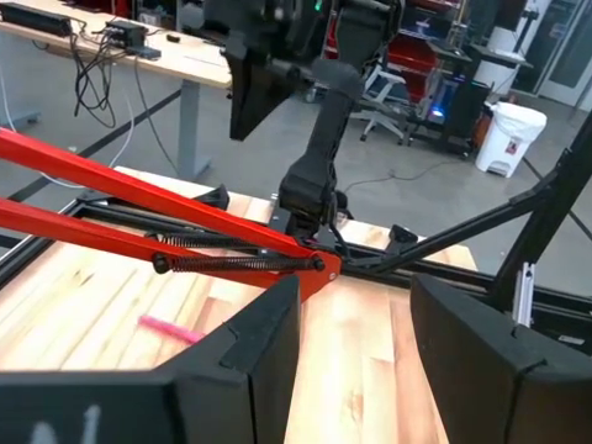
What's farther from the viewpoint: the point at (0,175) or the point at (354,184)?

I'd go with the point at (354,184).

What is the distance between the camera and the point at (17,45)? (in metres)

3.94m.

Looking at this photo, what's the depth of the point at (381,211)? (in metres)

About 2.68m.

